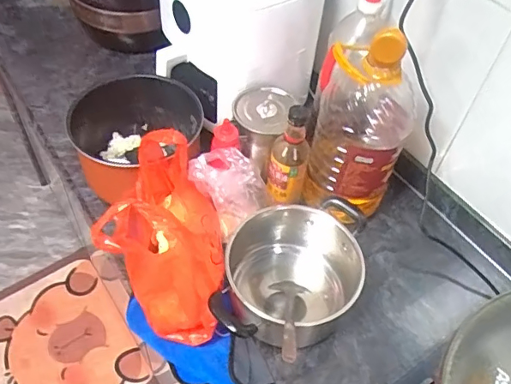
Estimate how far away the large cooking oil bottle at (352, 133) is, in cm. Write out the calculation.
Endpoints: (394, 27), (366, 216)
Physical size ≈ 32.0 cm
Size in pixels = √((394 − 366)² + (216 − 27)²) = 191 px
Focal length ≈ 500 px
Depth = focal length × physical size / size in pixels = 500 × 32.0 / 191 = 83.8 cm
